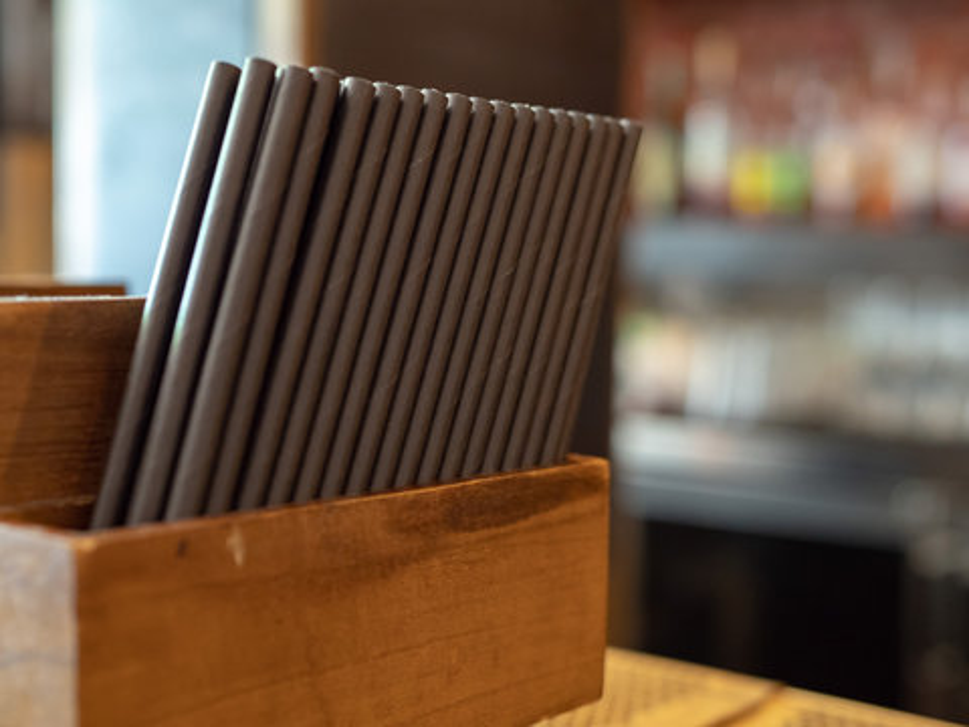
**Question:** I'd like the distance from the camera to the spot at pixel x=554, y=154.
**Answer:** 52.7 centimeters

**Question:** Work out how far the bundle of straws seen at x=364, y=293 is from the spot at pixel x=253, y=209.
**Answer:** 3.7 centimeters

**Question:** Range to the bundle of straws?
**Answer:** 48.8 centimeters

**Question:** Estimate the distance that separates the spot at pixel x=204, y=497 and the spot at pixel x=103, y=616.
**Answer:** 4.1 centimeters

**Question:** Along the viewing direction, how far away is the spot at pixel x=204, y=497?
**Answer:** 46.8 centimeters

